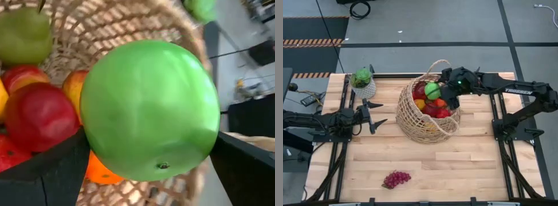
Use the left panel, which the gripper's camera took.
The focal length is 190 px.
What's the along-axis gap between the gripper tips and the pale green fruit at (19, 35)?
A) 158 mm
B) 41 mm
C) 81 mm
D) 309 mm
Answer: A) 158 mm
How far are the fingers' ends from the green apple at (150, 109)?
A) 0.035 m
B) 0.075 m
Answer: A) 0.035 m
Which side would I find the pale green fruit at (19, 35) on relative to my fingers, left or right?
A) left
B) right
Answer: A) left
